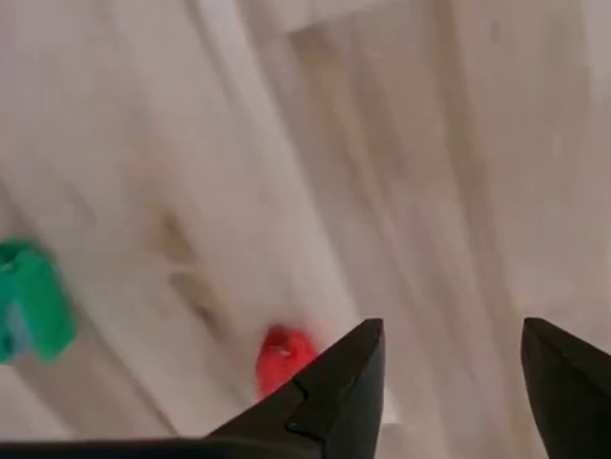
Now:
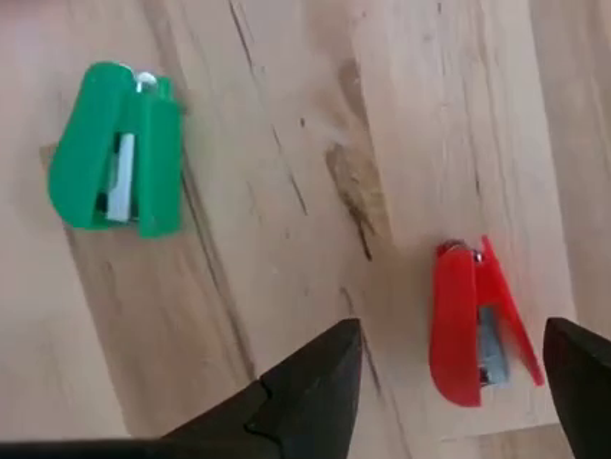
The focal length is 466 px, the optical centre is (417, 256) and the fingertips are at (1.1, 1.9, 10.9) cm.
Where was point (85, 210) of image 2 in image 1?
out of view
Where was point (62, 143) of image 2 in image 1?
out of view
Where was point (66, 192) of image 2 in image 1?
out of view
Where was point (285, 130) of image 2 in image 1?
[135, 267]
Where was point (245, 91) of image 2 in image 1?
[95, 245]
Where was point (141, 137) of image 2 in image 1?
[20, 301]
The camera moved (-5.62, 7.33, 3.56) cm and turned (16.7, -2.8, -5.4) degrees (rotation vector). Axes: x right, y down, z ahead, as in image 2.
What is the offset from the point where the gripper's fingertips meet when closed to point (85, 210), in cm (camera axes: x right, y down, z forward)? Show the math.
In image 1: out of view, so can't triangulate
Depth: about 10.8 cm
Right of the camera = (x - centre x) * depth / focal length = (85 - 417) * 10.8 / 466 = -7.7 cm
Down from the camera = (y - centre y) * depth / focal length = (210 - 256) * 10.8 / 466 = -1.1 cm
From the fingertips = (right, down, depth) - fingertips = (-7.7, -1.1, 10.8) - (1.1, 1.9, 10.9) = (-8.8, -3.0, -0.1) cm
Is that point where the fingertips would close? no
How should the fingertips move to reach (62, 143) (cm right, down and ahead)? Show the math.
In image 1: out of view, so can't triangulate
Depth: about 10.5 cm
Right of the camera = (x - centre x) * depth / focal length = (62 - 417) * 10.5 / 466 = -8.0 cm
Down from the camera = (y - centre y) * depth / focal length = (143 - 256) * 10.5 / 466 = -2.5 cm
From the fingertips = (right, down, depth) - fingertips = (-8.0, -2.5, 10.5) - (1.1, 1.9, 10.9) = (-9.1, -4.4, -0.4) cm
Is that point where the fingertips would close? no
